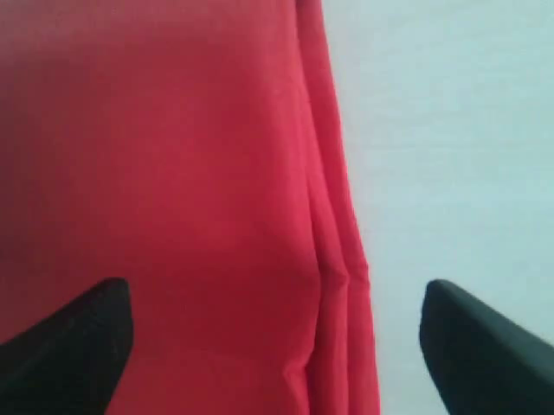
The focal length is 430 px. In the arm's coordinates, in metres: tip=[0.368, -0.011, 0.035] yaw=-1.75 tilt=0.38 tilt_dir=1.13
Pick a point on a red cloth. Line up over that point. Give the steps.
Red cloth: pixel (171, 159)
Where the gripper would land: (316, 258)
Error right in the image: about -0.061 m
Error up in the image: about 0.032 m
Image right, in the arm's axes = (cos(yaw), sin(yaw)) = (cos(-1.75), sin(-1.75)) = (-0.178, -0.984)
Image up, in the arm's axes = (-sin(yaw), cos(yaw)) = (0.984, -0.178)
Move = error right * image right + error up * image up = -0.061 * (-0.178, -0.984) + 0.032 * (0.984, -0.178) = (0.042, 0.054) m
Goal = tip + move = (0.368, -0.011) + (0.042, 0.054) = (0.410, 0.043) m
Length of the move = sqrt(0.042^2 + 0.054^2) = 0.068 m
Lined up before the move (within 0.02 m)? 0.068 >= 0.02, so no
